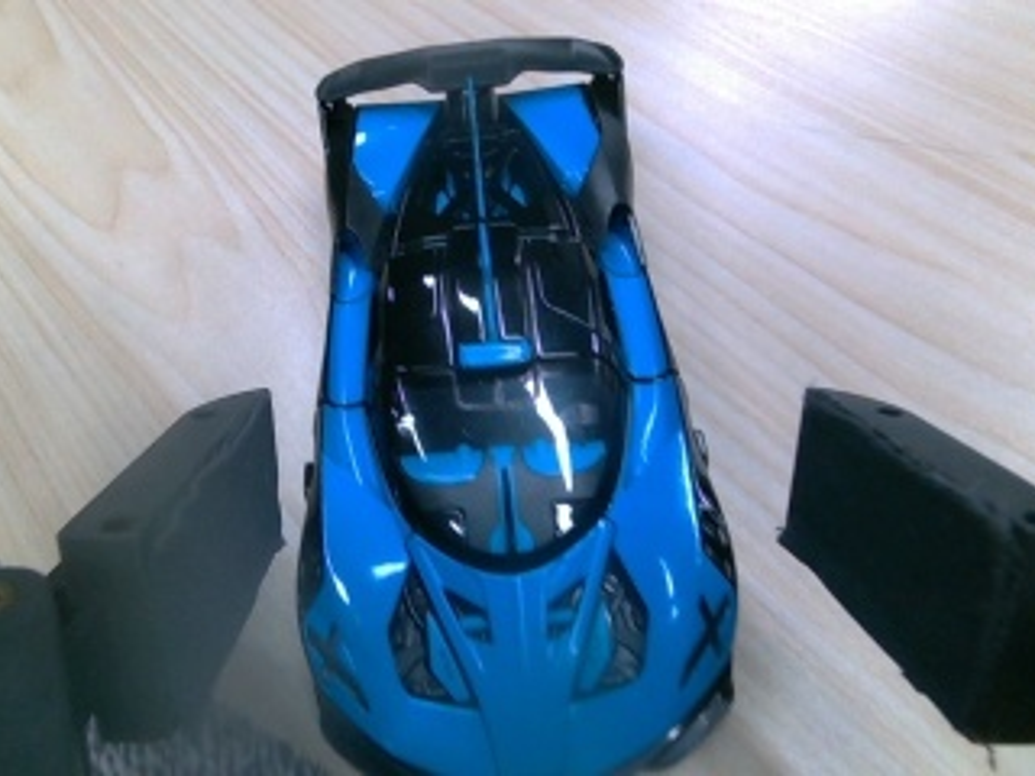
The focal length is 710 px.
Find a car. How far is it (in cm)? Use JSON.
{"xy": [515, 593], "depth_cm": 10.5}
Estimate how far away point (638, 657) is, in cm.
10.3
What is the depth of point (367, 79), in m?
0.158
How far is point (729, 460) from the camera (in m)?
0.138
